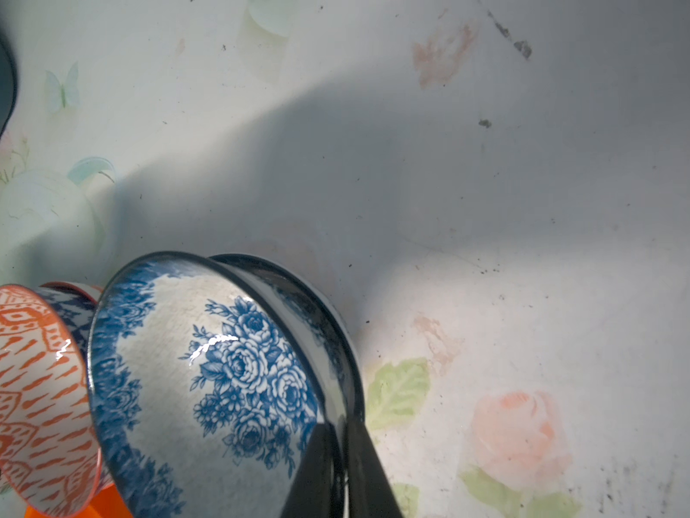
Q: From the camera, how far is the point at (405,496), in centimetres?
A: approx. 16.8 cm
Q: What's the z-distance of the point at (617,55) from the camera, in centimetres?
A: approx. 13.3 cm
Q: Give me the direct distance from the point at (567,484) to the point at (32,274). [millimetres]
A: approx. 431 mm
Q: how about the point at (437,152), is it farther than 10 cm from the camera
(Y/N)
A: Y
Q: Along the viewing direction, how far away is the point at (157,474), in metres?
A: approx. 0.117 m
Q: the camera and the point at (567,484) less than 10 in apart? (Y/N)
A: Y
